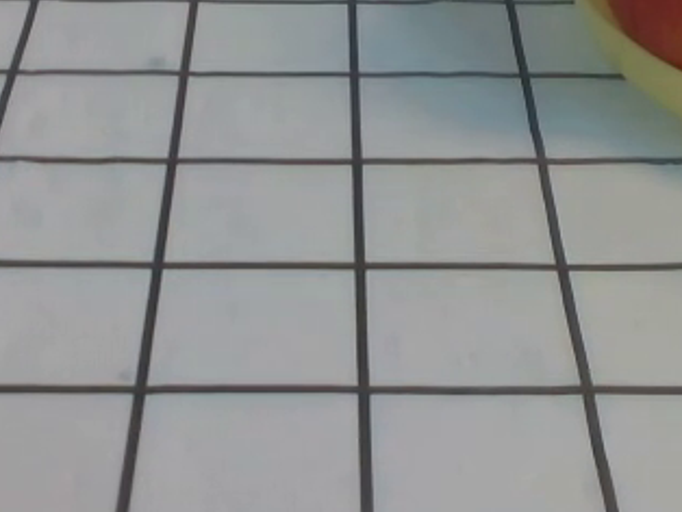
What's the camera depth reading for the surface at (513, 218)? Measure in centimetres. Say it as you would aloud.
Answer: Thirty-three centimetres
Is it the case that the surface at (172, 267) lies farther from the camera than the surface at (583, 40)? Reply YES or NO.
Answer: NO
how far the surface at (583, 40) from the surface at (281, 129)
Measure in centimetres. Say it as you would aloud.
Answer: Ten centimetres
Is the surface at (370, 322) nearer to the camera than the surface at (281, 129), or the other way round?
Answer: The surface at (370, 322)
